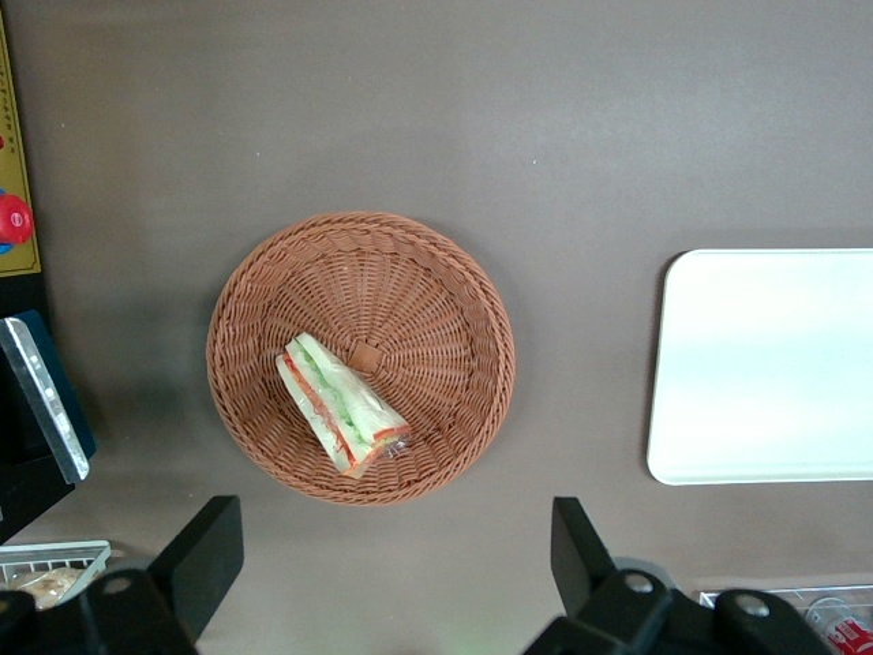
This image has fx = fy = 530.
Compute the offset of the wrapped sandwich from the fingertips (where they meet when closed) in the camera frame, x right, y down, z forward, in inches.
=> (-3.0, 0.5, 12.5)
